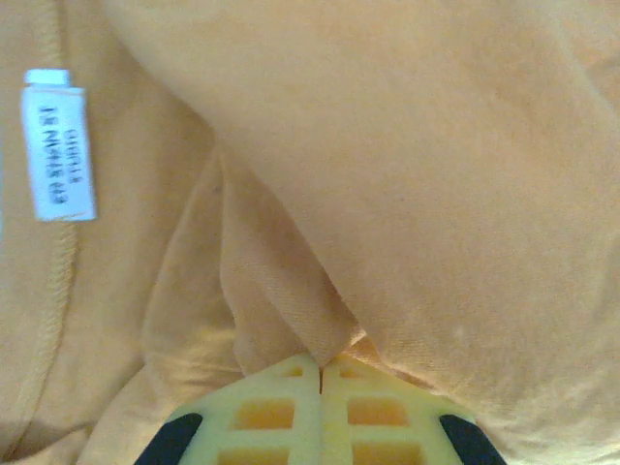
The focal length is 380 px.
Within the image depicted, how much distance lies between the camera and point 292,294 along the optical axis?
96mm

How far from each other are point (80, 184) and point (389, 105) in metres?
0.098

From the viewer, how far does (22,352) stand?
0.127m

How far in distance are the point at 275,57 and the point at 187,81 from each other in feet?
0.078

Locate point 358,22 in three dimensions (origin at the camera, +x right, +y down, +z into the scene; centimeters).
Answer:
(1.2, -5.7, 10.2)

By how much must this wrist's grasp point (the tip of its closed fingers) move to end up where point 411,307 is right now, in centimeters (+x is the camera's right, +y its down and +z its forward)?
(2.3, -1.6, 0.2)

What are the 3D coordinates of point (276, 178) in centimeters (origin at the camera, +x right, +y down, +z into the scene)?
(-1.0, -1.4, 9.7)

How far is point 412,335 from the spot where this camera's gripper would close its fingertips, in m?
0.025

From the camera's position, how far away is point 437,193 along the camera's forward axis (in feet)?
0.322

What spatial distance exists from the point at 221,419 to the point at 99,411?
9.6 cm

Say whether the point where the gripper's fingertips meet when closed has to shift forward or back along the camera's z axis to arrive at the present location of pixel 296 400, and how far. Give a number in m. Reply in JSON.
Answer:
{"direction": "back", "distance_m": 0.024}

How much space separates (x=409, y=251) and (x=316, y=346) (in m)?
0.033

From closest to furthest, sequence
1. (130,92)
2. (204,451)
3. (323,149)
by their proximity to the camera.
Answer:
(204,451)
(323,149)
(130,92)

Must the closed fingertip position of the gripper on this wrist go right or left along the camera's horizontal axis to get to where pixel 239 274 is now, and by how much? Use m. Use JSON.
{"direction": "left", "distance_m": 0.022}

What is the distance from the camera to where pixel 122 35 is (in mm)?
108

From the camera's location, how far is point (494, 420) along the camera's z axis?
0.338 feet

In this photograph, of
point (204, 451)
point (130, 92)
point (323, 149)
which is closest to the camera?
point (204, 451)

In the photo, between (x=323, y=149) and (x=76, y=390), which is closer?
(x=323, y=149)

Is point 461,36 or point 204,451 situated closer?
point 204,451

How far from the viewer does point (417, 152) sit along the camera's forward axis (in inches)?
3.90

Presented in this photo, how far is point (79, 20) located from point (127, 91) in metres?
0.025

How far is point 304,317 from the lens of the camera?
9.3 cm

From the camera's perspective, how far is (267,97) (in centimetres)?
9.6

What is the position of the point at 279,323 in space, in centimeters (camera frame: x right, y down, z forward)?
(-0.9, 2.4, 10.1)

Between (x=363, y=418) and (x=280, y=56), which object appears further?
(x=280, y=56)

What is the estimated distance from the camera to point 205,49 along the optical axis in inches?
3.89

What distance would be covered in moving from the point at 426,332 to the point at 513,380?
0.028 meters
